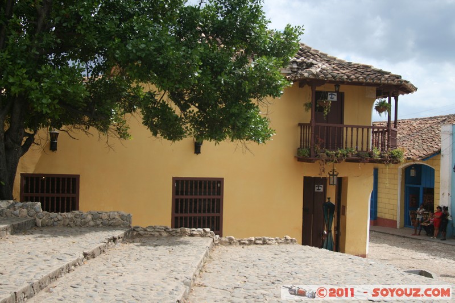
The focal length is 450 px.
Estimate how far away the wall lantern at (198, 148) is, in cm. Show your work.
Edge pixels: (198, 141), (198, 154)
Actual size ≈ 34.3 cm
Size in pixels = 154 − 141 = 13 px
Depth = focal length × actual size ÷ size in pixels = 450 × 34.3 ÷ 13 = 1187.3 cm
